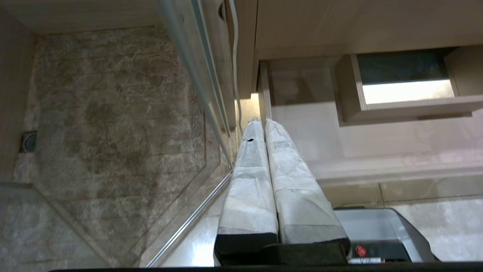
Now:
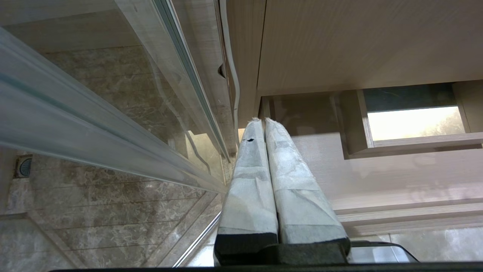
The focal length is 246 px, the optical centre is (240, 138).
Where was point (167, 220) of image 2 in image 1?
[168, 192]
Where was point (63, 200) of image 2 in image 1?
[67, 173]
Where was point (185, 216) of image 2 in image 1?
[185, 188]
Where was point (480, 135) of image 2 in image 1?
[468, 99]
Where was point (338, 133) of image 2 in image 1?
[333, 102]
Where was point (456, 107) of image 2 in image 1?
[447, 80]
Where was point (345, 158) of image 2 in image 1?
[340, 125]
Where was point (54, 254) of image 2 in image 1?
[59, 224]
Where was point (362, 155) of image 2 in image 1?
[356, 122]
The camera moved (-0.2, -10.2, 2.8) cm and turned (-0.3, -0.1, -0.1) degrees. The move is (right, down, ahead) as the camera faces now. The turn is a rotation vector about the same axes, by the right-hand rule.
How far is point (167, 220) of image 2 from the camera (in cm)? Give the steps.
Same point in image 1: (168, 192)
Lens distortion: small
Without the rotation = (168, 192) rotated by (0.3, 0.1, 0.1) degrees = (168, 190)
Shift in y = 190 − 220 = -30 px
Pixels from centre = 190 − 138 = 52 px
Depth = (focal length × move down − pixels from centre × move ahead) / shift = (246 × (-10.2) − 52 × 2.8) / (-30) = (-2509.2 − 145.6) / (-30) = -2654.8 / (-30) = 88.5 cm
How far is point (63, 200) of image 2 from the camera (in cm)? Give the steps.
Same point in image 1: (67, 173)
Lens distortion: small
Without the rotation = (67, 173) rotated by (0.3, 0.1, 0.1) degrees = (68, 171)
Shift in y = 171 − 200 = -29 px
Pixels from centre = 171 − 138 = 33 px
Depth = (focal length × move down − pixels from centre × move ahead) / shift = (246 × (-10.2) − 33 × 2.8) / (-29) = (-2509.2 − 92.4) / (-29) = -2601.6 / (-29) = 89.7 cm
